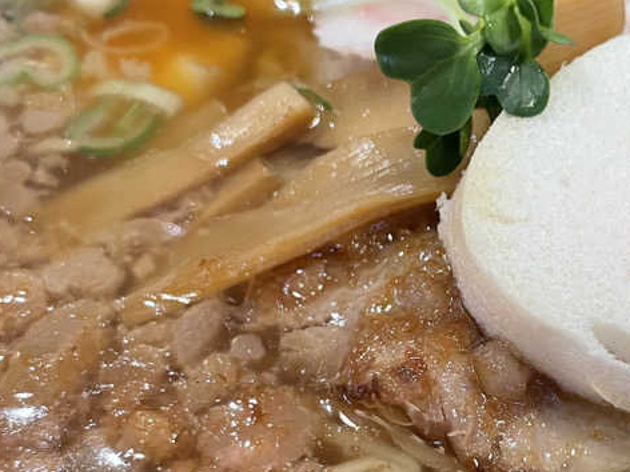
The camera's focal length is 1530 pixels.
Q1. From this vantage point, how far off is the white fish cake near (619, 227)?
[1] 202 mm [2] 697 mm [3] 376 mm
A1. [1] 202 mm

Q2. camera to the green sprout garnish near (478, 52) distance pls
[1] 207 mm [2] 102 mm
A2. [1] 207 mm

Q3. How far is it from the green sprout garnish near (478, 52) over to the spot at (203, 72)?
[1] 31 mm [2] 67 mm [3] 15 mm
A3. [2] 67 mm

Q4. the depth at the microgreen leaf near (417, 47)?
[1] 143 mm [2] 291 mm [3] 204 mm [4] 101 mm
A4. [3] 204 mm

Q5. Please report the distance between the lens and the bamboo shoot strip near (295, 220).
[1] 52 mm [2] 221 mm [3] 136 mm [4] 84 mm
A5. [2] 221 mm

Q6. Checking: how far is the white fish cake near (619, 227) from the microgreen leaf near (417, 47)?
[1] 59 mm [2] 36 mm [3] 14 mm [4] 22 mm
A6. [2] 36 mm

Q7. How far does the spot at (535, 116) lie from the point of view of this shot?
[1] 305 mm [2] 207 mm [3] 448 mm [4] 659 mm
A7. [2] 207 mm

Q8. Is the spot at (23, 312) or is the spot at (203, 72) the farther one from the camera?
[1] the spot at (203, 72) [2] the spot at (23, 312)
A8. [1] the spot at (203, 72)

